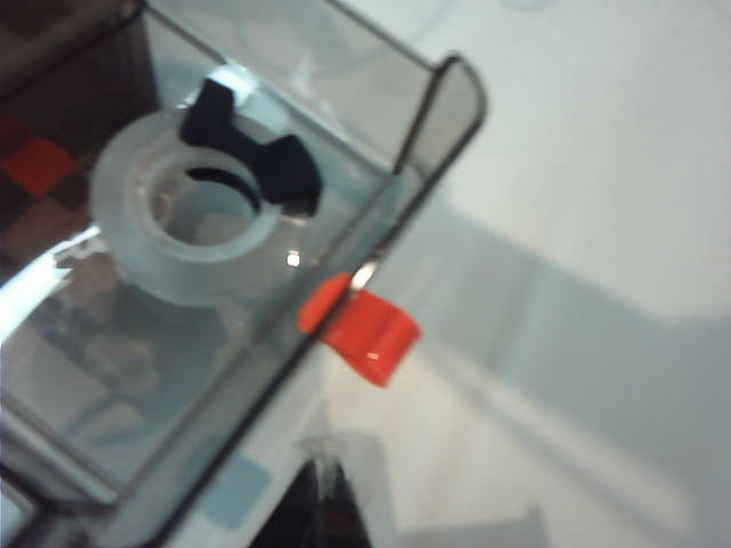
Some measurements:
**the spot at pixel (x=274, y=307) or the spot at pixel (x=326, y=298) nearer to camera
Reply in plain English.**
Looking at the spot at pixel (x=274, y=307) and the spot at pixel (x=326, y=298), what sits nearer the lens is the spot at pixel (x=326, y=298).

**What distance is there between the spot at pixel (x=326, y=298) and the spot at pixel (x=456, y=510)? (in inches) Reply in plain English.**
The spot at pixel (x=326, y=298) and the spot at pixel (x=456, y=510) sit about 4 inches from each other.

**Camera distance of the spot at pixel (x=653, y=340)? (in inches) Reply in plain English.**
The spot at pixel (x=653, y=340) is at a depth of 9 inches.

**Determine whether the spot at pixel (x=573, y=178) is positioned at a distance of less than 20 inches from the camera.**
Yep.

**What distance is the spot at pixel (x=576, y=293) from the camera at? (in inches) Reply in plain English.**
As far as I can tell, the spot at pixel (x=576, y=293) is 9 inches from the camera.

